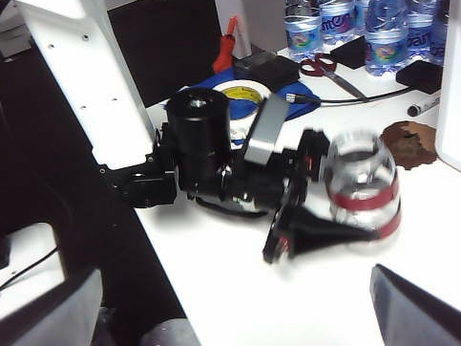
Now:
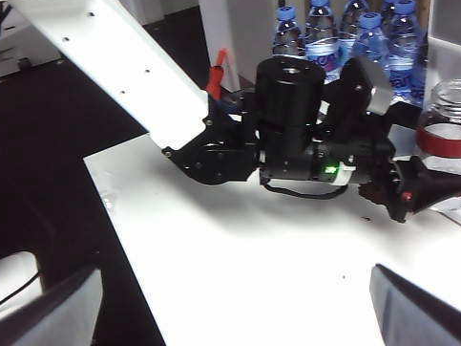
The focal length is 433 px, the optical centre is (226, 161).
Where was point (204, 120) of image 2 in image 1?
moved
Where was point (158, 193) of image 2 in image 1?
hidden
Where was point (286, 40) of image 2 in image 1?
[300, 0]
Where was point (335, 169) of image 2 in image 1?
moved
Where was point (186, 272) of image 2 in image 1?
[202, 239]
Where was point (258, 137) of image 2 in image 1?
moved
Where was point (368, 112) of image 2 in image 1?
moved
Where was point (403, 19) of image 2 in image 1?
out of view
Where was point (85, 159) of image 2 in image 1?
hidden
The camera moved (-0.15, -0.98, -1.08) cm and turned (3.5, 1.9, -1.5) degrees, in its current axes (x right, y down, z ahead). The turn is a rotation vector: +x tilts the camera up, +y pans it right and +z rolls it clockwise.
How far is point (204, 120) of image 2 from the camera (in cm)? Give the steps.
Same point in image 1: it moved, so can't triangulate
Depth ≈ 41.6 cm
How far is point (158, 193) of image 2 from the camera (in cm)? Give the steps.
Same point in image 1: hidden, so can't triangulate
Depth ≈ 67.0 cm
